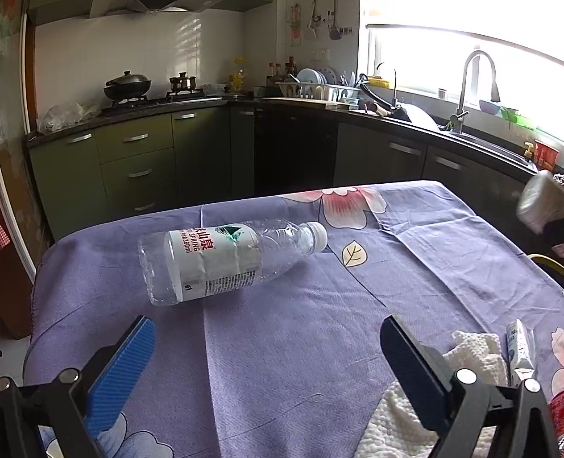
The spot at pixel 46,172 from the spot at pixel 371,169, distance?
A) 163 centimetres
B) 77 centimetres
A) 163 centimetres

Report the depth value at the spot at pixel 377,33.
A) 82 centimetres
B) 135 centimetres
B) 135 centimetres

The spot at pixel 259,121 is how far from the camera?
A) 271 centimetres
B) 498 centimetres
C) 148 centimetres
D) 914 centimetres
C) 148 centimetres

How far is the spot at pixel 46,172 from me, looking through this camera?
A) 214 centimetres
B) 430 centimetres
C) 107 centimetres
C) 107 centimetres

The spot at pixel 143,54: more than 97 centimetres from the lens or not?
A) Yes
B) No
A) Yes

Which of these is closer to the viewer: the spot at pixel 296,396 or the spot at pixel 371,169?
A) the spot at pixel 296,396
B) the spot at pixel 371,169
A) the spot at pixel 296,396

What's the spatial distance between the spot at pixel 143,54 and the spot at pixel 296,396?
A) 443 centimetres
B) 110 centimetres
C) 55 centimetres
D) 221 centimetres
D) 221 centimetres

